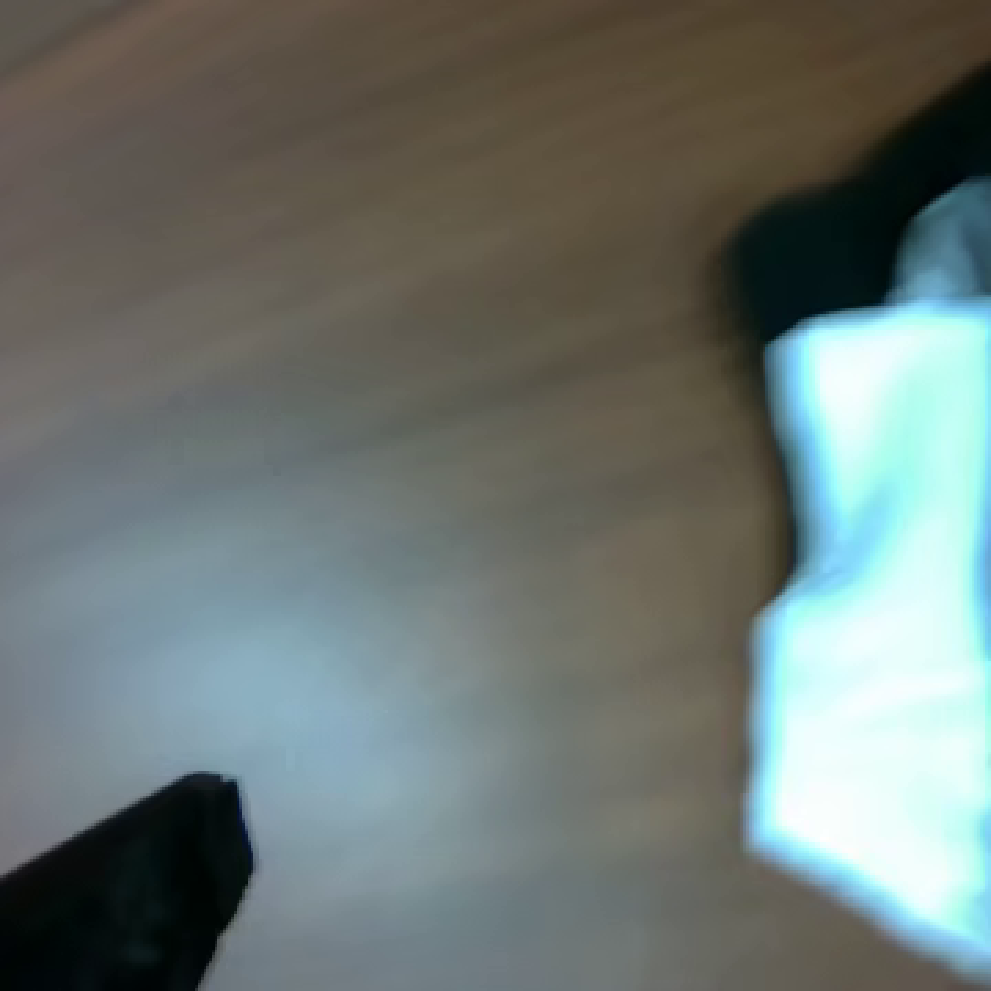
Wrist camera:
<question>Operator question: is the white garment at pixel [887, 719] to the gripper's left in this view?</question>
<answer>No.</answer>
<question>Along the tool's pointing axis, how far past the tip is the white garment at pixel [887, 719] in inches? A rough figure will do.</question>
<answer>5 inches.</answer>
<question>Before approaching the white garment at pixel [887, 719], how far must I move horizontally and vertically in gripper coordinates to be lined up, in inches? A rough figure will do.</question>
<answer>Right 3 inches, down 3 inches.</answer>
